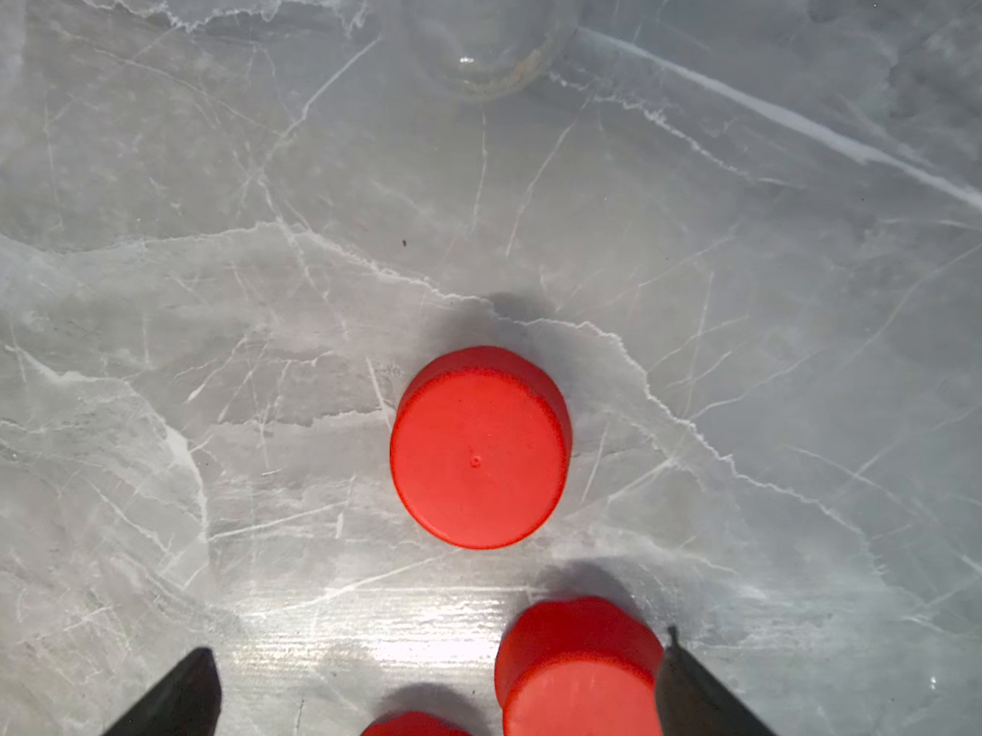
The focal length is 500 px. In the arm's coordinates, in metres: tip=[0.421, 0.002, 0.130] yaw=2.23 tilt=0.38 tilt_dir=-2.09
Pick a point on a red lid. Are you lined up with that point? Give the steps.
Red lid: at (479, 447)
Spot straight below the gripper: (477, 511)
Offset right in the picture ≈ 0.001 m
Offset up in the picture ≈ 0.022 m
Picture right, in the arm's axes = (cos(yaw), sin(yaw)) = (cos(2.23), sin(2.23)) = (-0.612, 0.790)
Picture up, in the arm's axes = (-sin(yaw), cos(yaw)) = (-0.790, -0.612)
Move = offset right × picture right + offset up × picture up = 0.001 × (-0.612, 0.790) + 0.022 × (-0.790, -0.612) = (-0.018, -0.013) m
New position = tip + move = (0.421, 0.002) + (-0.018, -0.013) = (0.403, -0.011) m
Length of the move = √((-0.018)² + (-0.013)²) = 0.022 m
Lined up (within 0.02 m)? 0.022 ≥ 0.02, so no
